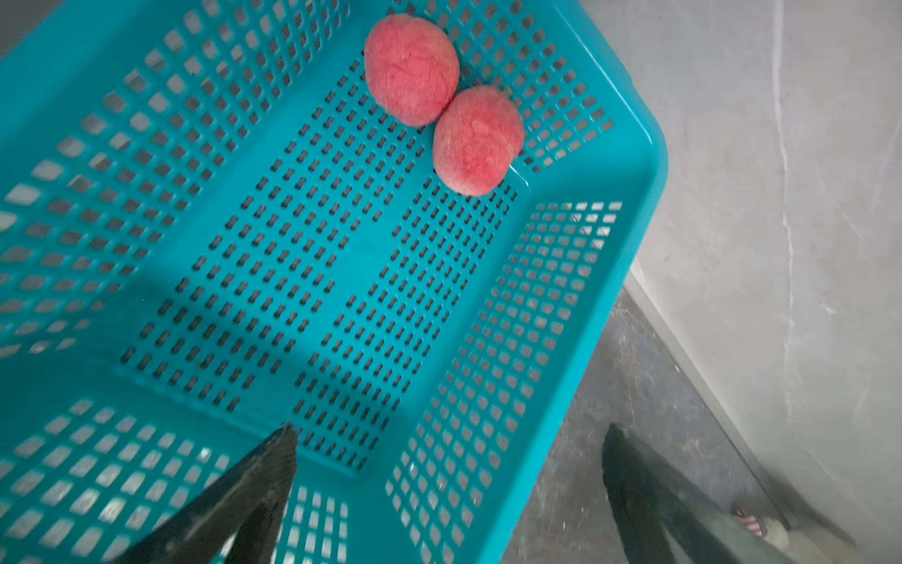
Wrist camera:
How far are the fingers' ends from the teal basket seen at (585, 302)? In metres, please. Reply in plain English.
From the end effector fingertips to the teal basket seen at (585, 302) it is 0.140 m.
